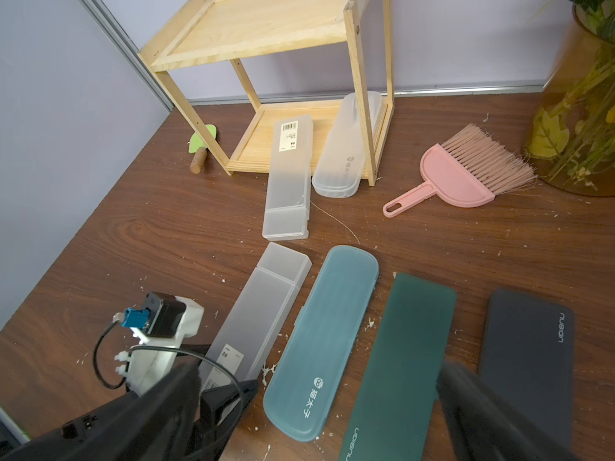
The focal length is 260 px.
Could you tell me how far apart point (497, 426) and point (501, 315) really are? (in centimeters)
26.4 centimeters.
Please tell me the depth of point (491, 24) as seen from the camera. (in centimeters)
40.6 centimeters.
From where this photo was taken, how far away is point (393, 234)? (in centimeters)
37.9 centimeters.
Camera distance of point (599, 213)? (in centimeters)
31.1 centimeters.
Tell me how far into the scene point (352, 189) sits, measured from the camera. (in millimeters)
396 millimeters.
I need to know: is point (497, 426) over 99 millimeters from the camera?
No.
